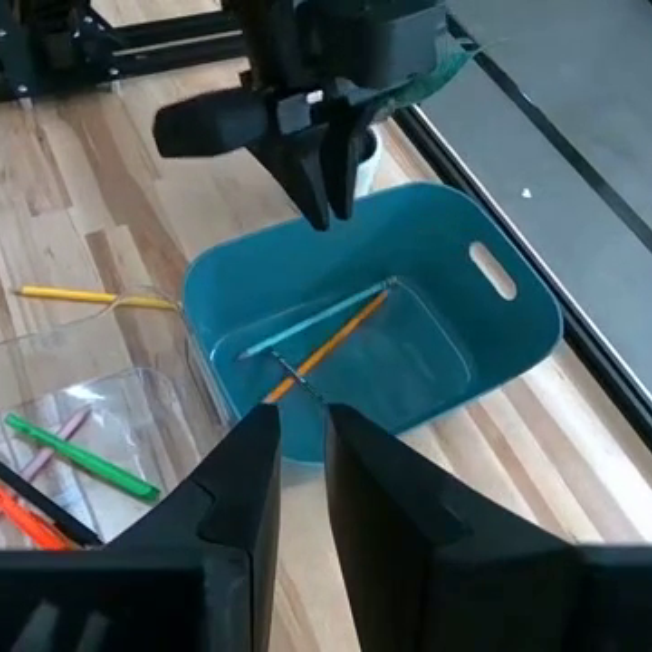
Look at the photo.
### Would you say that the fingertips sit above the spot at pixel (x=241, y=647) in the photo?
Yes.

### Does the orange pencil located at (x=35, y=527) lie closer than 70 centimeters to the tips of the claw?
Yes.

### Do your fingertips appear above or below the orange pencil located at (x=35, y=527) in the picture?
Above.

